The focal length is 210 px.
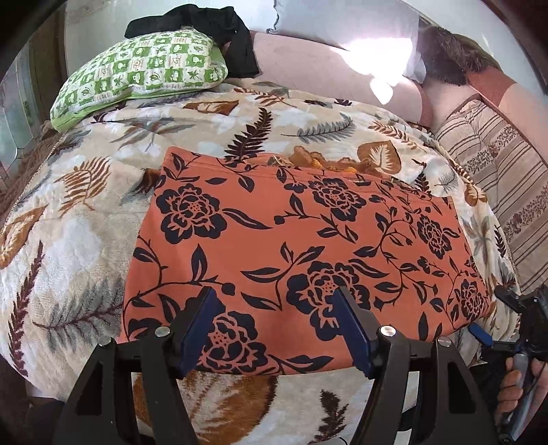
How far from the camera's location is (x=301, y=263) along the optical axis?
184mm

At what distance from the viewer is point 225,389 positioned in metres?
0.137

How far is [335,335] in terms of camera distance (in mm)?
149

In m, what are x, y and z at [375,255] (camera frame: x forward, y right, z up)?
(0.203, 0.108, -0.022)

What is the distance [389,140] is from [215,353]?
585 millimetres

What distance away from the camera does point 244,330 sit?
5.59 inches

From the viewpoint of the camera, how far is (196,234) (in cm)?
18.2

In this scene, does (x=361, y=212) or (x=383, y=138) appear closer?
(x=361, y=212)

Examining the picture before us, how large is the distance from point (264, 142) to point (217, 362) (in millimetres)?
333

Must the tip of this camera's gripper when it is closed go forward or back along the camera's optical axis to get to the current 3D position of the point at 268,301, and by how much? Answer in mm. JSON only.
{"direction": "forward", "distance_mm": 26}

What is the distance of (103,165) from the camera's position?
0.249 metres

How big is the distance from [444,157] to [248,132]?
67.0 cm

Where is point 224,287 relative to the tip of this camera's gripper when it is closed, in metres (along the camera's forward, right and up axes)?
(0.027, -0.037, -0.006)

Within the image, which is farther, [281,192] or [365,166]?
[365,166]

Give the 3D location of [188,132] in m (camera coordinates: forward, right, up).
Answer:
(0.332, -0.157, 0.190)

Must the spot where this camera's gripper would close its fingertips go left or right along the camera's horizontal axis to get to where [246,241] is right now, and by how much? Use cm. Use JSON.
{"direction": "left", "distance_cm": 2.4}

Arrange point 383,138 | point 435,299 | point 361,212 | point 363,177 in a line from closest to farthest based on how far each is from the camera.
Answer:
point 435,299 < point 361,212 < point 363,177 < point 383,138

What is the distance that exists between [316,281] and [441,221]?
27.0cm

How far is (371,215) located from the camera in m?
0.241

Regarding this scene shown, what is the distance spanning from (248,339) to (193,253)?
85mm

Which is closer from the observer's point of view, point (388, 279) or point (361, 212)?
point (388, 279)

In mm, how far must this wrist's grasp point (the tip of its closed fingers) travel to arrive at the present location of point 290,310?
37

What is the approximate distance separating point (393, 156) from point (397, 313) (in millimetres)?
400

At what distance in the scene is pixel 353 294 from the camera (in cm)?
16.9

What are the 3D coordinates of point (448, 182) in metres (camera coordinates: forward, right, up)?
(0.421, 0.491, 0.147)

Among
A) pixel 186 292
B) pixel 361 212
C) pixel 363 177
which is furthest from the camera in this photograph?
pixel 363 177

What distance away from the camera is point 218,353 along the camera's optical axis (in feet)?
0.427
